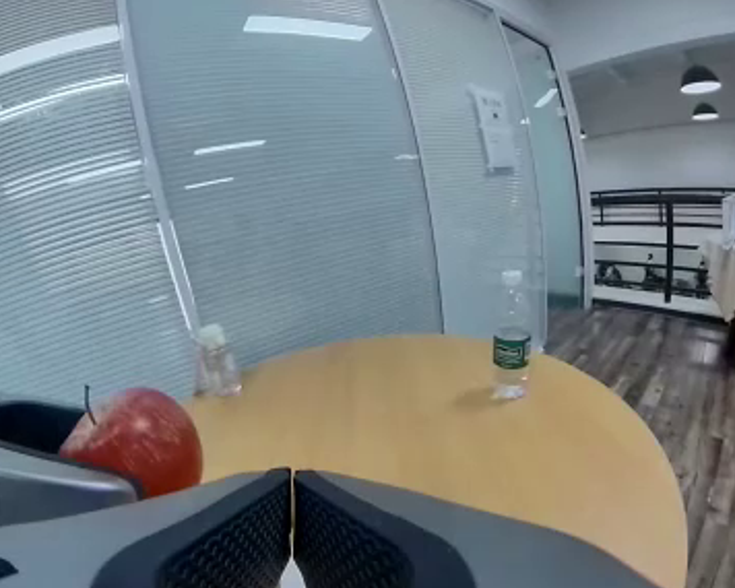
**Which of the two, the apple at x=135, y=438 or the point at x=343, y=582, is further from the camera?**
That would be the apple at x=135, y=438.

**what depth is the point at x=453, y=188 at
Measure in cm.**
It's about 149.5 centimeters away.

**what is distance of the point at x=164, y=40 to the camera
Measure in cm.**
Looks like 71.0 centimeters.

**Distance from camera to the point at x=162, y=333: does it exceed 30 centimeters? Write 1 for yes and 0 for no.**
1

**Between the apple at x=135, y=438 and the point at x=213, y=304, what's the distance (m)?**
Estimated: 0.883 meters.

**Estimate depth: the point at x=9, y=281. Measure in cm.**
Estimated at 51.6 centimeters.

